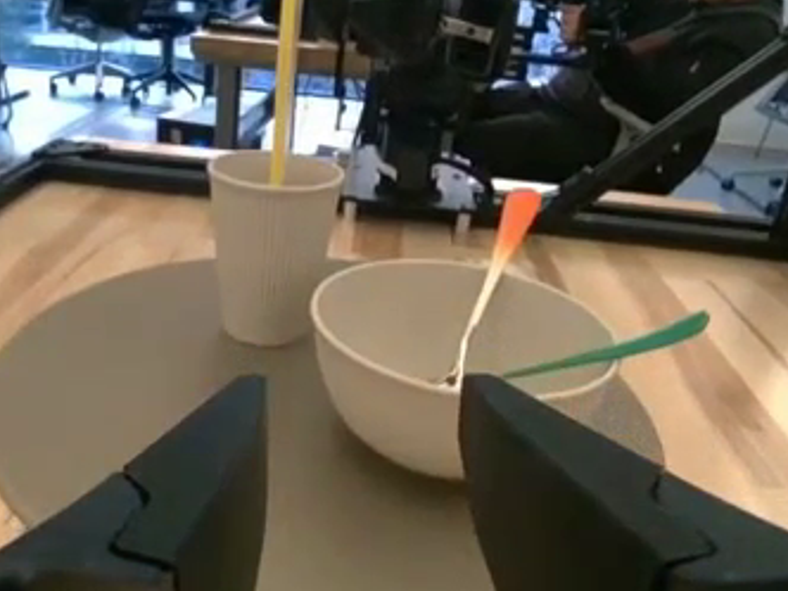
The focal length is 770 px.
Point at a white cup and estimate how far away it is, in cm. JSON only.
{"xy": [271, 217], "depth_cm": 44.8}
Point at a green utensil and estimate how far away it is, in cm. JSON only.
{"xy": [687, 328], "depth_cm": 33.7}
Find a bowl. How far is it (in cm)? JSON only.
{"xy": [392, 307], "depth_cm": 44.3}
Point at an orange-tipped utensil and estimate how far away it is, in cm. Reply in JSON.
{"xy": [523, 202], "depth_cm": 46.0}
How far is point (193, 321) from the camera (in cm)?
52.2
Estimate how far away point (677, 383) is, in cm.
49.4
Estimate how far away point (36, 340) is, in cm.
48.2
